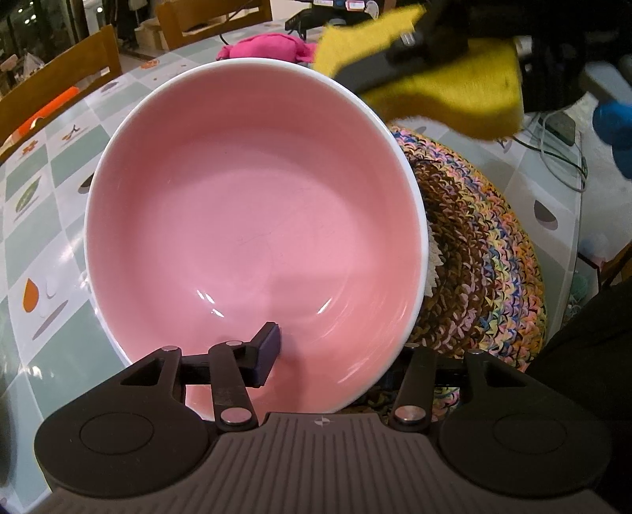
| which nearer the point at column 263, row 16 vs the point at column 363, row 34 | point at column 363, row 34 |
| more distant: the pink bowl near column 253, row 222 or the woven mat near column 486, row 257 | woven mat |
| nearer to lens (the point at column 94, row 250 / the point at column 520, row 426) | point at column 520, row 426 |
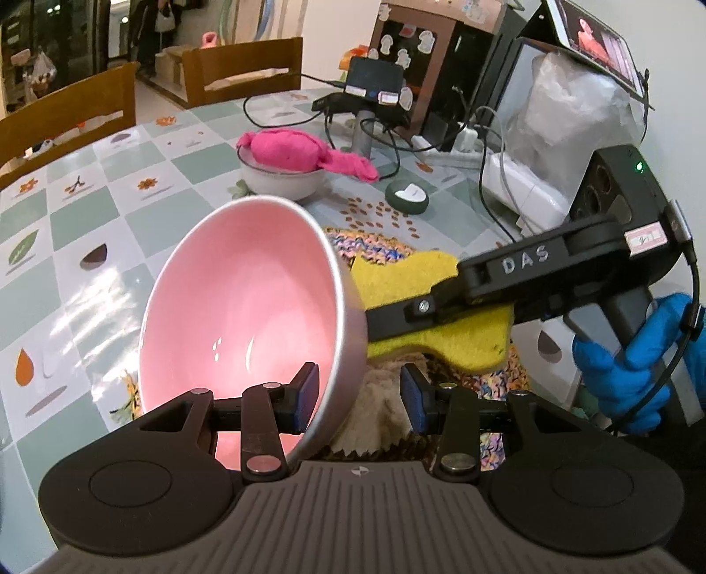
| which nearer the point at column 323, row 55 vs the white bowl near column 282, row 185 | white bowl near column 282, row 185 |
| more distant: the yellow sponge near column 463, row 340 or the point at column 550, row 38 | point at column 550, row 38 |
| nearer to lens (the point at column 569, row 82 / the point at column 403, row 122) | point at column 569, row 82 |
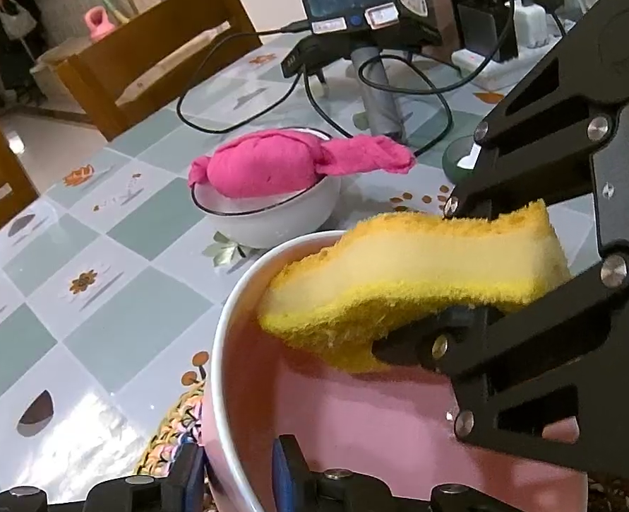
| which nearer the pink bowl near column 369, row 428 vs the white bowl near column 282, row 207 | pink bowl |
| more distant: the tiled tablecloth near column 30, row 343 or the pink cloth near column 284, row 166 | tiled tablecloth |
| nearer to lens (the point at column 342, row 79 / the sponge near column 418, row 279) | sponge near column 418, row 279 |
